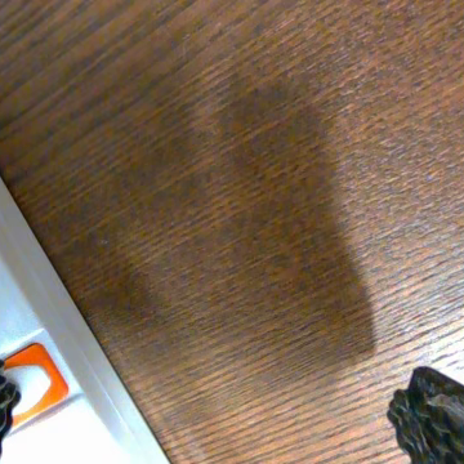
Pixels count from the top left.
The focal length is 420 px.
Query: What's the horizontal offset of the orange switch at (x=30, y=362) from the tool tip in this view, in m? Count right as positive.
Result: -0.043
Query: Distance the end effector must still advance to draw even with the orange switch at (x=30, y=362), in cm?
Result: 0.7
